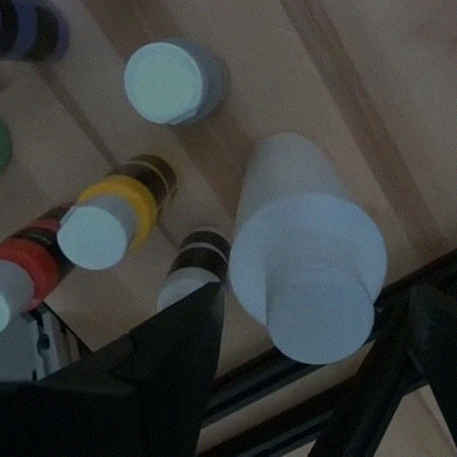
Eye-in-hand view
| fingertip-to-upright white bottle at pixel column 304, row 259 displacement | Left: 0.5 cm, up: 1.0 cm, forward: 0.5 cm |
